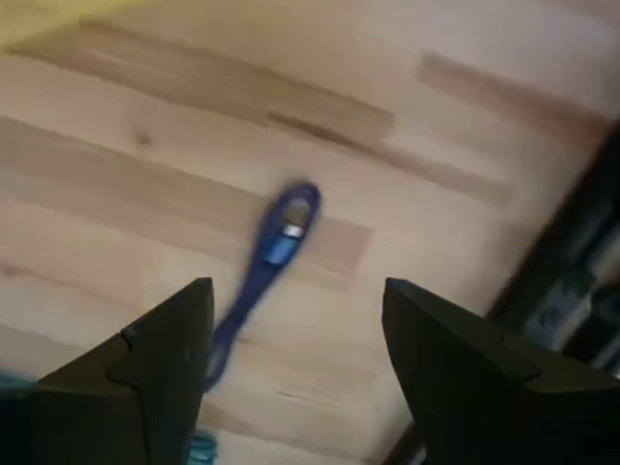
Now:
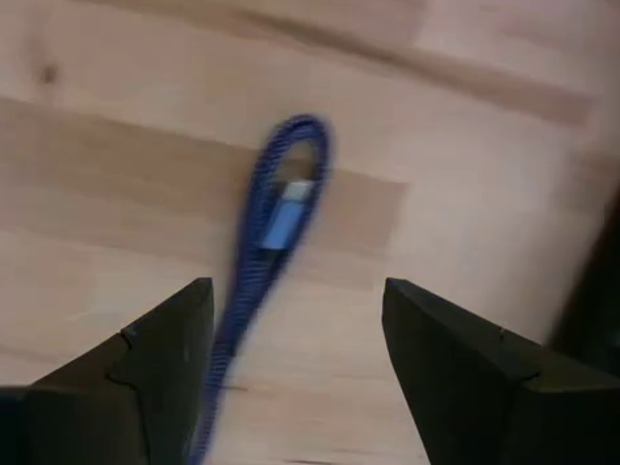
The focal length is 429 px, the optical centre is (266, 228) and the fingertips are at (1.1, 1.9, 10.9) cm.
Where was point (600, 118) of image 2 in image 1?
[518, 202]
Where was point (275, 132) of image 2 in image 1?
[284, 189]
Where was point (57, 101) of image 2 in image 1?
[148, 156]
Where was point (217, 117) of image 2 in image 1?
[247, 176]
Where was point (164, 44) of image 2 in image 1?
[220, 128]
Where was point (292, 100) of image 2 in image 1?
[298, 170]
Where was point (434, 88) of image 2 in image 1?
[397, 171]
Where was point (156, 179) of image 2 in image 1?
[204, 208]
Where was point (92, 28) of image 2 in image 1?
[175, 115]
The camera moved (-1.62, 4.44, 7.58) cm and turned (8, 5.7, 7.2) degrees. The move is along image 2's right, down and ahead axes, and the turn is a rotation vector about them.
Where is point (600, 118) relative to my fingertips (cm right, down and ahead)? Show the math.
In image 1: (518, 202)
Lens distortion: small
Corrected for the turn = (518, 202) rotated by (-8, -5.7, -7.2) degrees = (462, 235)
Shift in x = 462 - 600 = -138 px
Pixels from centre = 462 - 266 = 196 px
Depth = (focal length * move right - pixels from centre * move ahead) / shift = (429 * (-1.62) - 196 * 7.58) / (-138) = (-694.98 - 1485.68) / (-138) = -2180.66 / (-138) = 15.8 cm
Right of the camera: about 12.5 cm
Down from the camera: about -4.1 cm
From the fingertips = (right, down, depth) - fingertips = (12.5, -4.1, 15.8) - (1.1, 1.9, 10.9) = (11.4, -6.0, 4.9) cm
Between the fingers? no
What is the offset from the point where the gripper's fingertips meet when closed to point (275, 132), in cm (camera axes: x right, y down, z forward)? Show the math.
In image 1: (284, 189)
Lens distortion: small
Corrected for the turn = (284, 189) rotated by (-8, -5.7, -7.2) degrees = (240, 250)
Shift in y = 250 - 132 = 118 px
Pixels from centre = 250 - 228 = 22 px
Depth = (focal length * move down - pixels from centre * move ahead) / shift = (429 * 4.44 - 22 * 7.58) / 118 = (1904.76 - 166.76) / 118 = 1738 / 118 = 14.7 cm
Right of the camera = (x - centre x) * depth / focal length = (275 - 266) * 14.7 / 429 = 0.3 cm
Down from the camera = (y - centre y) * depth / focal length = (132 - 228) * 14.7 / 429 = -3.3 cm
From the fingertips = (right, down, depth) - fingertips = (0.3, -3.3, 14.7) - (1.1, 1.9, 10.9) = (-0.8, -5.2, 3.8) cm
Between the fingers? no
